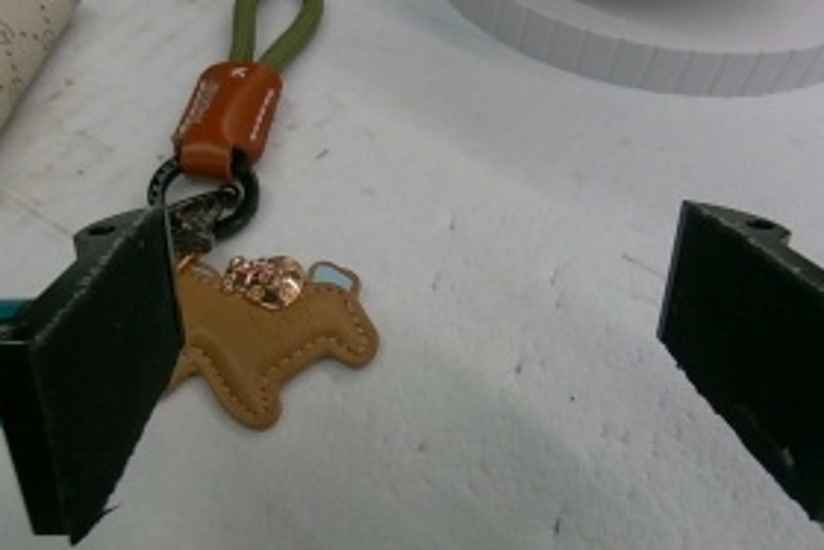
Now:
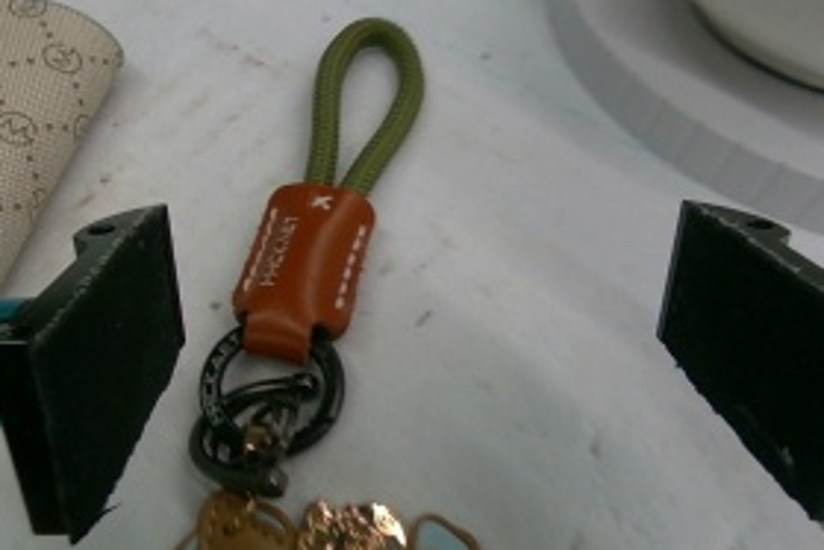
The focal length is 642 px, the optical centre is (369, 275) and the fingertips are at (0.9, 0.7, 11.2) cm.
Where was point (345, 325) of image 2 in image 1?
[259, 152]
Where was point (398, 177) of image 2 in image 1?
[302, 68]
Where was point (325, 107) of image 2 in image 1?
[242, 17]
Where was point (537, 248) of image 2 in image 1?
[411, 107]
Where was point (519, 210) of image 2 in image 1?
[398, 84]
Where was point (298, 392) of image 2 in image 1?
[224, 196]
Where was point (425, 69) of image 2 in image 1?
out of view
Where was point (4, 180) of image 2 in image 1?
out of view
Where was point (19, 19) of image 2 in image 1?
out of view
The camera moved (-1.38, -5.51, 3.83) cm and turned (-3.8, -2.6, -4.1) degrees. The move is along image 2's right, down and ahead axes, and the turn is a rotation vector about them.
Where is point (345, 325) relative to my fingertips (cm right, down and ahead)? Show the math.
Same point in image 1: (259, 152)
Lens distortion: small
With the camera's turn undone = (259, 152) rotated by (3.8, 2.6, 4.1) degrees = (298, 102)
Parallax in y = 102 − 325 = -223 px
Pixels from centre = 102 − 275 = -173 px
Depth = (focal length × move down − pixels from centre × move ahead) / parallax = (642 × (-5.51) − (-173) × 3.83) / (-223) = (-3537.42 − (-662.59)) / (-223) = -2874.83 / (-223) = 12.9 cm
Right of the camera = (x − centre x) × depth / focal length = (345 − 369) × 12.9 / 642 = -0.5 cm
Down from the camera = (y − centre y) × depth / focal length = (325 − 275) × 12.9 / 642 = 1.0 cm
From the fingertips = (right, down, depth) − fingertips = (-0.5, 1.0, 12.9) − (0.9, 0.7, 11.2) = (-1.4, 0.3, 1.7) cm
Is that point where the fingertips would close? maybe
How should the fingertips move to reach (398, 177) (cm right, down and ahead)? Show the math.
Same point in image 1: (302, 68)
Lens distortion: small
With the camera's turn undone = (302, 68) rotated by (3.8, 2.6, 4.1) degrees = (347, 17)
Parallax in y = 17 − 177 = -160 px
Pixels from centre = 17 − 275 = -258 px
Depth = (focal length × move down − pixels from centre × move ahead) / parallax = (642 × (-5.51) − (-258) × 3.83) / (-160) = (-3537.42 − (-988.14)) / (-160) = -2549.28 / (-160) = 15.9 cm
Right of the camera = (x − centre x) × depth / focal length = (398 − 369) × 15.9 / 642 = 0.7 cm
Down from the camera = (y − centre y) × depth / focal length = (177 − 275) × 15.9 / 642 = -2.4 cm
From the fingertips = (right, down, depth) − fingertips = (0.7, -2.4, 15.9) − (0.9, 0.7, 11.2) = (-0.2, -3.1, 4.7) cm
Is that point where the fingertips would close? no
